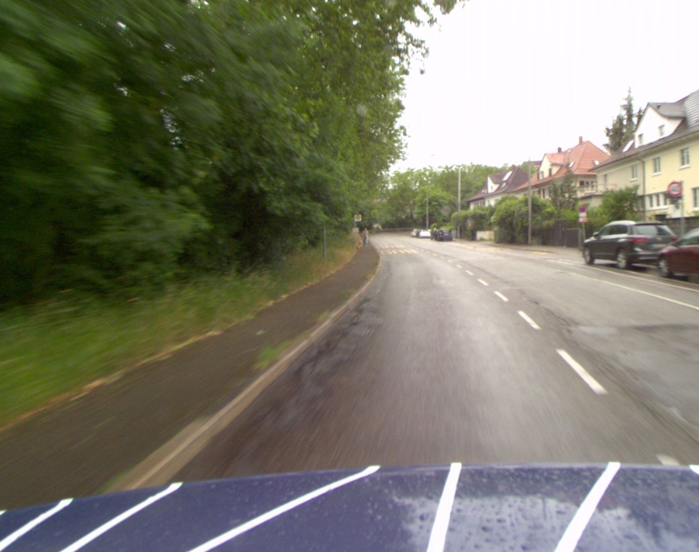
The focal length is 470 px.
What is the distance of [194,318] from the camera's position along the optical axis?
25.8 ft

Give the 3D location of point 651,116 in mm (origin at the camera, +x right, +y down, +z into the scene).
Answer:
(23785, -12500, 31678)

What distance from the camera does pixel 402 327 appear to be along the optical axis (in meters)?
8.19

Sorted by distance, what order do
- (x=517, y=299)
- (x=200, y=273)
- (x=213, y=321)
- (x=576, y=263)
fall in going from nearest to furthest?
(x=213, y=321)
(x=517, y=299)
(x=200, y=273)
(x=576, y=263)

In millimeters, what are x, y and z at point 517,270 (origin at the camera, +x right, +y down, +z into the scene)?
(6235, -171, 16365)

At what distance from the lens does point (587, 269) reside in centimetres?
1512

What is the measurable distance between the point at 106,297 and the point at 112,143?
2.56 m

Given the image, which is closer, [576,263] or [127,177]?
[127,177]

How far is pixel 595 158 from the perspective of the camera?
48.5 metres

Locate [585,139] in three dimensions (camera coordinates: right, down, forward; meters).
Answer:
(28.93, -16.55, 51.31)

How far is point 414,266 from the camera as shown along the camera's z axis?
20519 mm

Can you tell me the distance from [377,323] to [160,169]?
4.19 meters

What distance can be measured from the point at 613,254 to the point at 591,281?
3.46m

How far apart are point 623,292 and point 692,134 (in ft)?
77.8

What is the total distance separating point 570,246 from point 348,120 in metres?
19.3

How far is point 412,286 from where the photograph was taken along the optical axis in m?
13.7

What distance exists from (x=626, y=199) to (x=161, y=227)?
120ft

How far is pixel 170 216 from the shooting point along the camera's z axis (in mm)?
8257

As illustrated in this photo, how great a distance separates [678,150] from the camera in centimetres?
2760

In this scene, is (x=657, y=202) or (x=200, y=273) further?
(x=657, y=202)

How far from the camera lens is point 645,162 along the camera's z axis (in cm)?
3195

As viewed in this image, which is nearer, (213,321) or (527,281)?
(213,321)

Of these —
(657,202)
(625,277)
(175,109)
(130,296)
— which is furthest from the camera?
(657,202)
